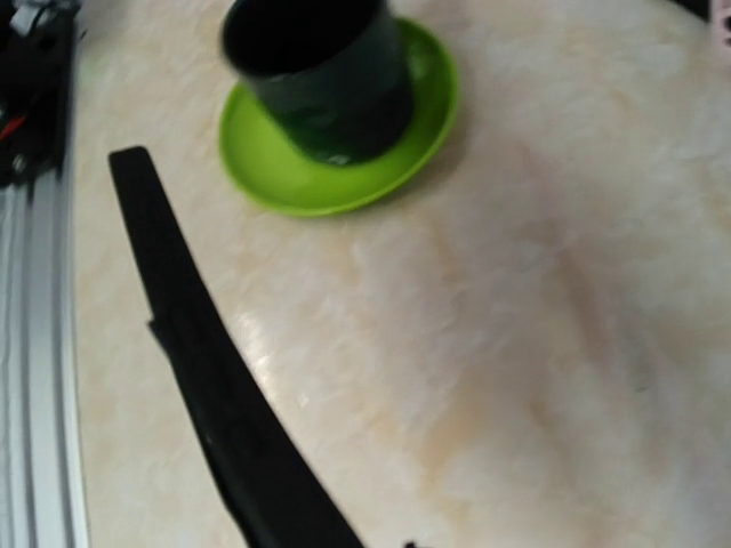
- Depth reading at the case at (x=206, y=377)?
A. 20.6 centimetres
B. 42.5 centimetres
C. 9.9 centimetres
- C
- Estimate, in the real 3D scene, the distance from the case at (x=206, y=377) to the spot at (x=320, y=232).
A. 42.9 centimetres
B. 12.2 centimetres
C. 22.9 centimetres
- C
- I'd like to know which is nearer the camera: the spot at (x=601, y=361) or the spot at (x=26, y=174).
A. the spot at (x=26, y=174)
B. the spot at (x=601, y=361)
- B
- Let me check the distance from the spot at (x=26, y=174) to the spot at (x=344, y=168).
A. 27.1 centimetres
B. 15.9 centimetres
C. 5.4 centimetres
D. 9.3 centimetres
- A
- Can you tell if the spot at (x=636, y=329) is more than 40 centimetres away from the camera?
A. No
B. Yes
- A
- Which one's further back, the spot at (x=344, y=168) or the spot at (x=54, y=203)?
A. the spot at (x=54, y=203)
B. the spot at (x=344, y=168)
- A
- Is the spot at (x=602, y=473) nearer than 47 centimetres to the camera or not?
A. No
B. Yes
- B
